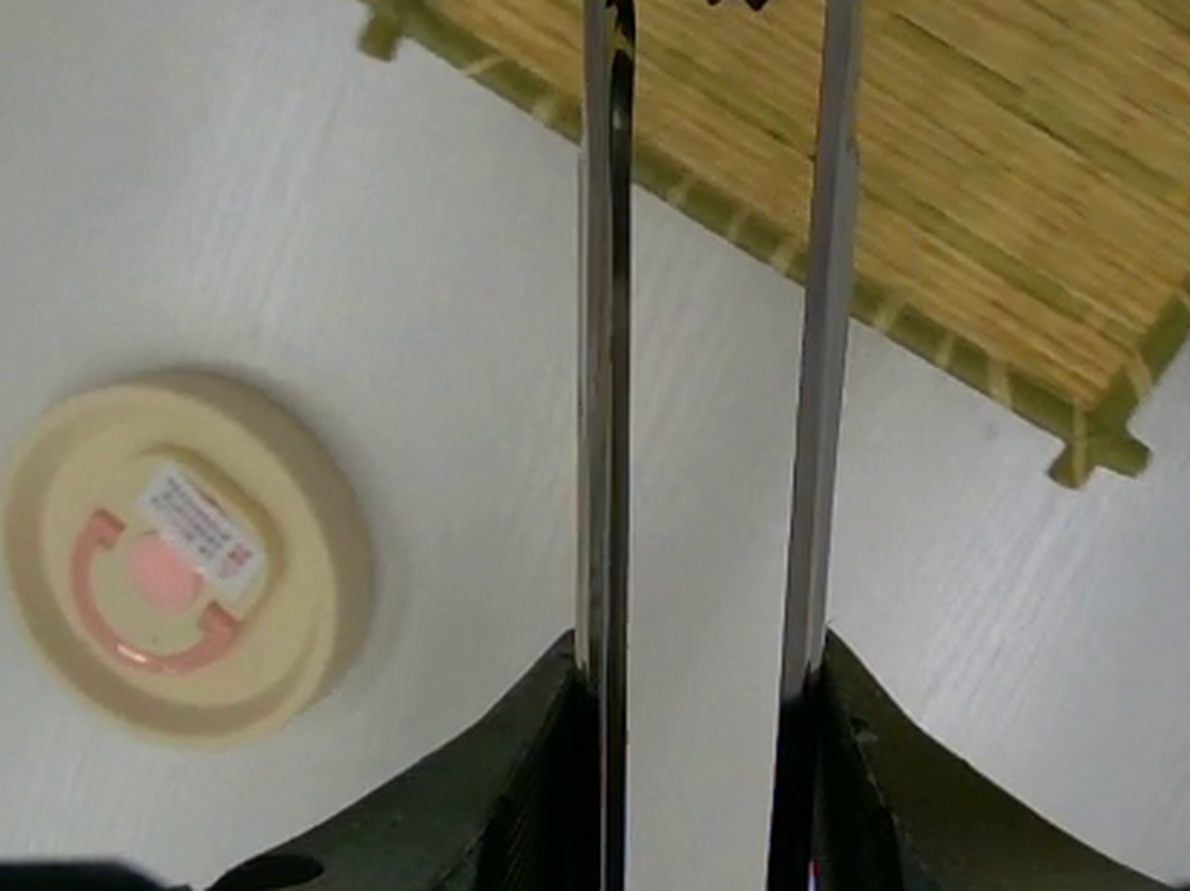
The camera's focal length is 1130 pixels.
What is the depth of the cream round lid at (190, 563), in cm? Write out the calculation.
Physical span ~ 11.0 cm
Endpoints: (138, 381), (240, 738)
Span in the image = sqrt((240 - 138)**2 + (738 - 381)**2) = 371 px
Depth = focal length * physical span / span in the image = 1130 * 11.0 / 371 = 33.5 cm
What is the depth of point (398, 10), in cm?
26.6
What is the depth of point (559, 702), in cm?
11.2
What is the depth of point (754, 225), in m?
0.282
